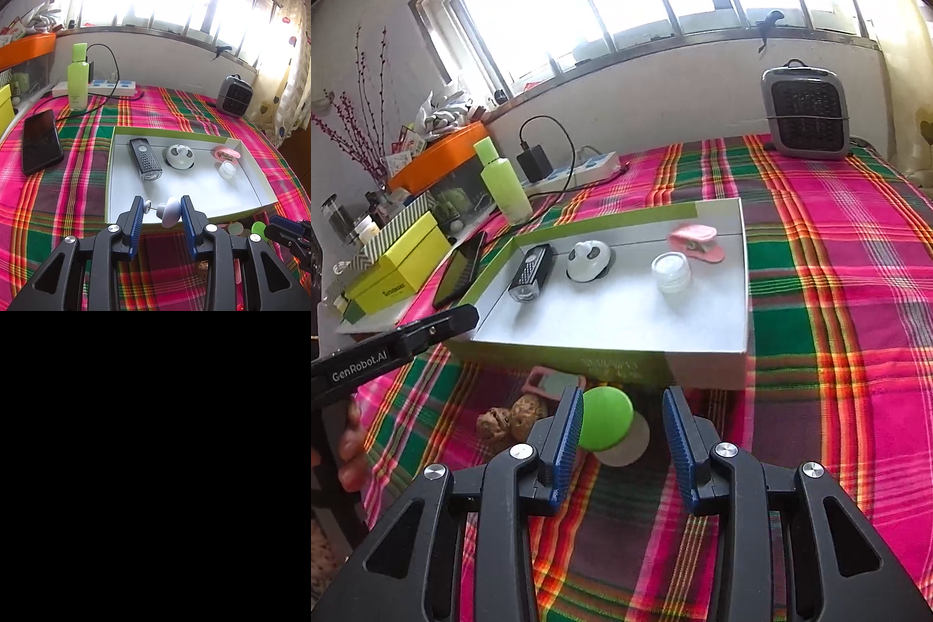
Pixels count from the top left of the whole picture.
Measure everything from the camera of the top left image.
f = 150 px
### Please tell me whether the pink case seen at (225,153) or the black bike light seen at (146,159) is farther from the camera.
pink case

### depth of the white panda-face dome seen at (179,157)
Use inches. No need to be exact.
8

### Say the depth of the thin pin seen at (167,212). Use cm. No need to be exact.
11

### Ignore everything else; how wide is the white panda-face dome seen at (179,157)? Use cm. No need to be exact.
5

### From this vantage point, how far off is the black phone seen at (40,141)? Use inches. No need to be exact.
7

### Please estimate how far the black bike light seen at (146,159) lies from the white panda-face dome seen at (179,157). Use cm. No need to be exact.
5

